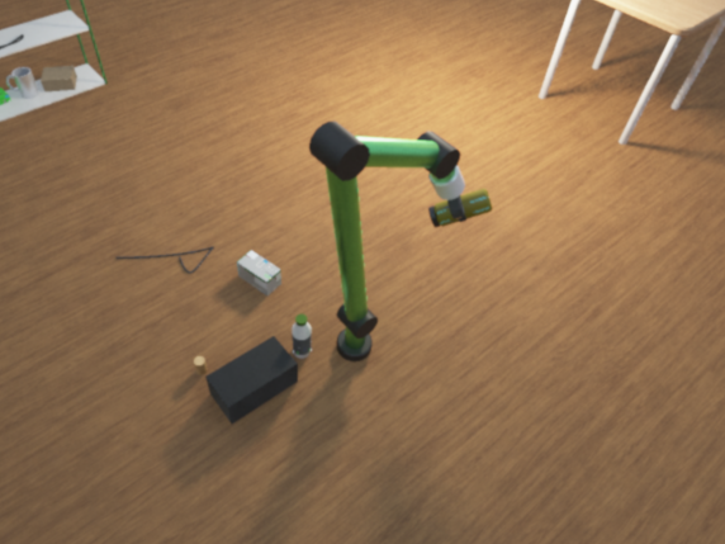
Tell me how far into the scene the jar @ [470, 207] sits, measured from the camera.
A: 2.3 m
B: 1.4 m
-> B: 1.4 m
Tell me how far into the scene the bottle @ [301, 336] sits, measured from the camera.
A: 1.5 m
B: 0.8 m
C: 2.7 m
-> A: 1.5 m
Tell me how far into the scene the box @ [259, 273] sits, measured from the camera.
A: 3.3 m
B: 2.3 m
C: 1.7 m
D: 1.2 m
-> C: 1.7 m
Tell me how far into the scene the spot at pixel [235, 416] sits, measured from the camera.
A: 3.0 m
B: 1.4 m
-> B: 1.4 m
